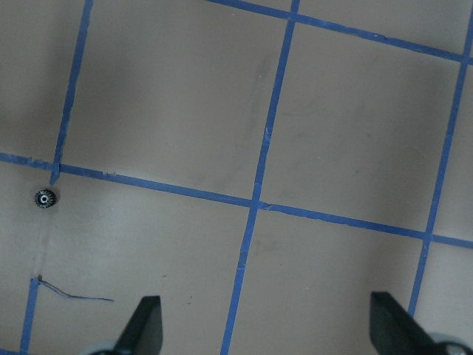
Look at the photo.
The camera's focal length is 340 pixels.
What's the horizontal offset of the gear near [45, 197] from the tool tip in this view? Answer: left 0.245 m
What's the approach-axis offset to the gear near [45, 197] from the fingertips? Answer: approximately 0.256 m
